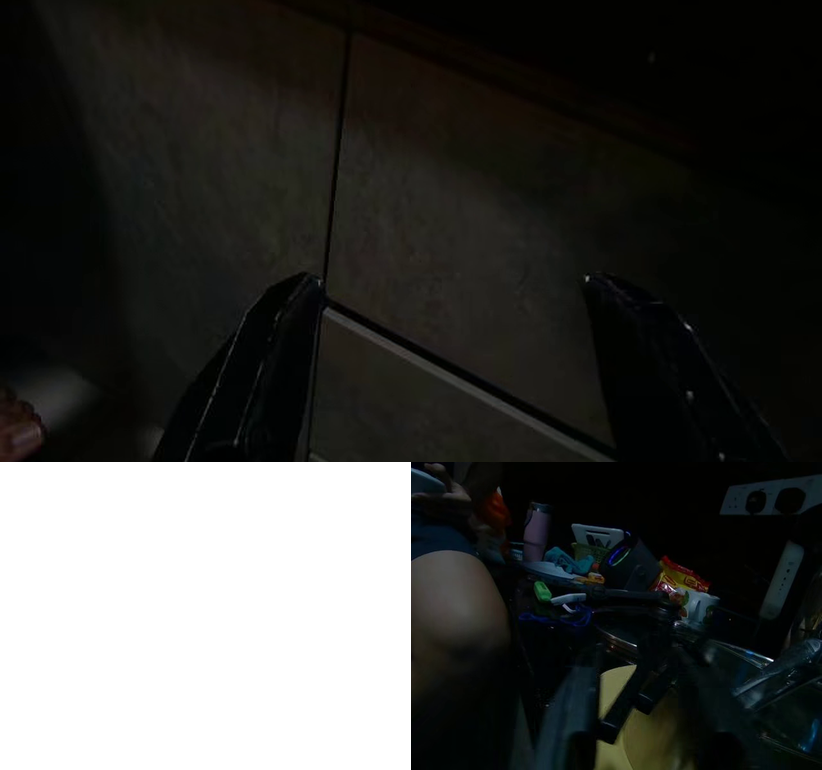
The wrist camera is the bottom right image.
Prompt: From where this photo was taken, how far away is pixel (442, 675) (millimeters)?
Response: 320mm.

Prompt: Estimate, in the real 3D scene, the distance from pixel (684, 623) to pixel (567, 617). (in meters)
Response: 0.223m or so.

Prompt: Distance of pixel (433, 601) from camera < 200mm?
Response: no

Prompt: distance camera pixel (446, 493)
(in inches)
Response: It's 17.7in away.

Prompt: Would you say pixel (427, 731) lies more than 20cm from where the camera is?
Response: yes

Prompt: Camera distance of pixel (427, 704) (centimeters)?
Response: The camera is 33.0cm from pixel (427, 704).

